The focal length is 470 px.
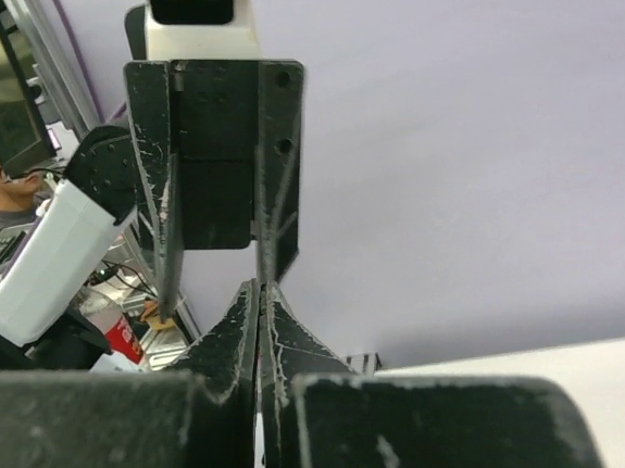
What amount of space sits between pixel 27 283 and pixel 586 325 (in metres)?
0.70

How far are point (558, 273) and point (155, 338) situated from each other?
0.83m

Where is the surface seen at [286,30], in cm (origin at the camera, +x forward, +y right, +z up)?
(59.0, -3.4, 25.6)

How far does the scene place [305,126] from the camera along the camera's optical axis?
639mm

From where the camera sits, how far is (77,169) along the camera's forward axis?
32.2 centimetres

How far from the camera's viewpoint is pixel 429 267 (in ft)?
2.29

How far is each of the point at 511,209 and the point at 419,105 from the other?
0.599ft

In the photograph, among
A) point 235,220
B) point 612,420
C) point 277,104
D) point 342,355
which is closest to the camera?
point 277,104

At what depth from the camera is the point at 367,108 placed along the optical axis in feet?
2.02

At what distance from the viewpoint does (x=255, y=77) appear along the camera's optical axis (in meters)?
0.23

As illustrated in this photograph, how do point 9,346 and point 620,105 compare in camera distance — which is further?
point 620,105

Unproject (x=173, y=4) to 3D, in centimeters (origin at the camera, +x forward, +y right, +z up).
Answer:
(21.9, -6.7, 11.0)

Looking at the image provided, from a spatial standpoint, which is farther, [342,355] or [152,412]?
[342,355]

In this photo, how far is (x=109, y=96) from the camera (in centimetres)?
67.5

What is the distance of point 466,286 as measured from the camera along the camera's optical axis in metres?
0.70

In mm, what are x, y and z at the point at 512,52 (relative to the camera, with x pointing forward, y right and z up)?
(561, 226, 208)

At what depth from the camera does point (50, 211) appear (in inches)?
13.42

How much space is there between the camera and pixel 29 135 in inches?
22.71

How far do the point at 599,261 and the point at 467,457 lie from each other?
0.71 metres

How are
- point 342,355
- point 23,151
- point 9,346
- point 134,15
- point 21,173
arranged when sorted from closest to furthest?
point 134,15 < point 9,346 < point 23,151 < point 21,173 < point 342,355

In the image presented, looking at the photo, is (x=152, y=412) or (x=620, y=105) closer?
(x=152, y=412)

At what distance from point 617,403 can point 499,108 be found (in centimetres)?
36.4

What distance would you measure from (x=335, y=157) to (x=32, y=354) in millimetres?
435
